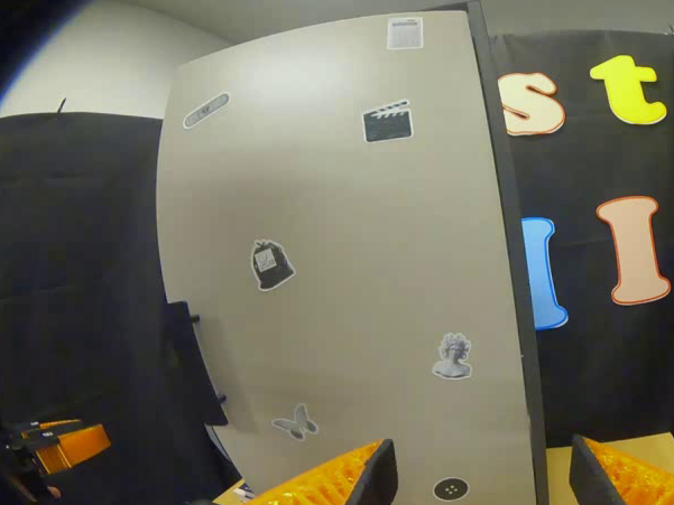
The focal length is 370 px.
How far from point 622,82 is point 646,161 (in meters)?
0.290

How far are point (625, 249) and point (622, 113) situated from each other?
1.427 ft

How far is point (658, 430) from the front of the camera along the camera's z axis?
22.77 inches

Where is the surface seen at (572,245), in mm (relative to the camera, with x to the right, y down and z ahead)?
(559, -31, 733)

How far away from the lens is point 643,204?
64.3cm

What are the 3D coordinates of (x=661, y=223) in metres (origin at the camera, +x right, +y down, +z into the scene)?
(0.773, -0.115, 0.619)

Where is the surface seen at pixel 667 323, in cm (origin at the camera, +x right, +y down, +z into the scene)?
(80.9, 18.8, 59.8)

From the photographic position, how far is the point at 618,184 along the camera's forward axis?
0.678 m

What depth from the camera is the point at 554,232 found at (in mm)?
755

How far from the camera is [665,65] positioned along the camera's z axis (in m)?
0.584

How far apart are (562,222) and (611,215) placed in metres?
0.133

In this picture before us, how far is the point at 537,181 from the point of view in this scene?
2.547 ft

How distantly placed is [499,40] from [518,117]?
32.2 centimetres

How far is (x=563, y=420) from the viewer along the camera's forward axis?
721mm

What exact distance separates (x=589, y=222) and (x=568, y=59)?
1.854 feet

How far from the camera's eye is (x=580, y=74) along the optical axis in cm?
72.4

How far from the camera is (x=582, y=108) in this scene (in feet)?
2.375

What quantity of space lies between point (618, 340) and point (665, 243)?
321 millimetres
